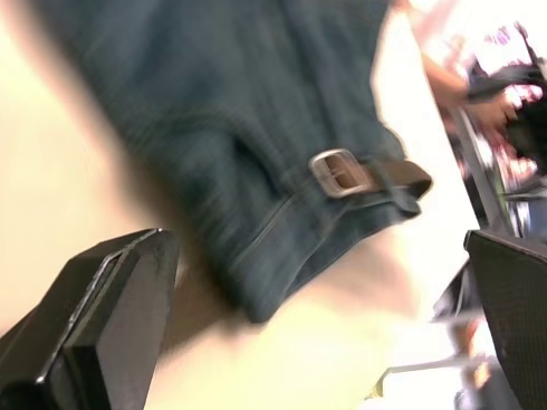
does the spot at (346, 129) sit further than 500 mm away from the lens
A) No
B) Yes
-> A)
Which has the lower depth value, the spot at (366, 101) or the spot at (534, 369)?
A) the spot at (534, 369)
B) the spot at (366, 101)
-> A)
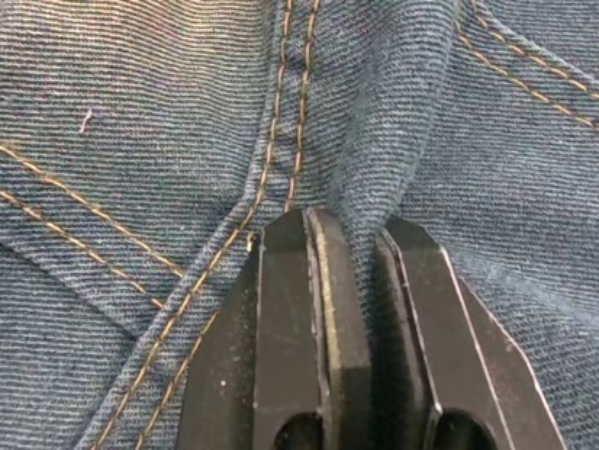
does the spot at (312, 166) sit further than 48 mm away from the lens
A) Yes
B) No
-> A)
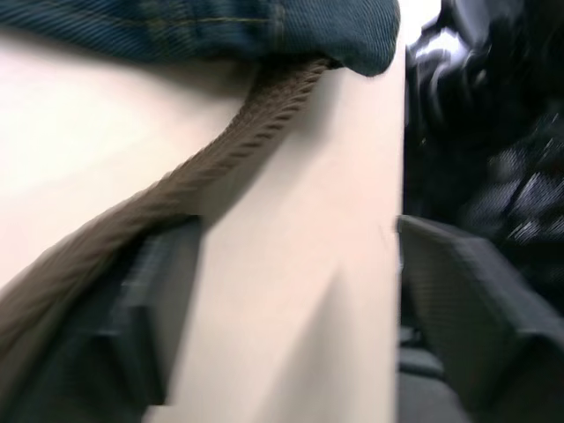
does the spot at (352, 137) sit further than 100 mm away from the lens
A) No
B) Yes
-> B)
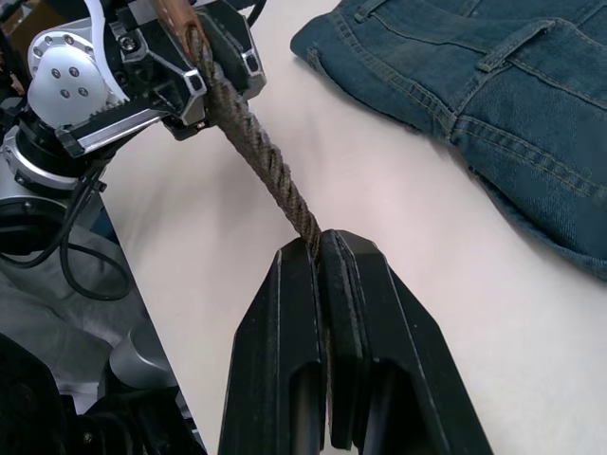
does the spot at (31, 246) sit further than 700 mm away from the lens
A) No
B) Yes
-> A)
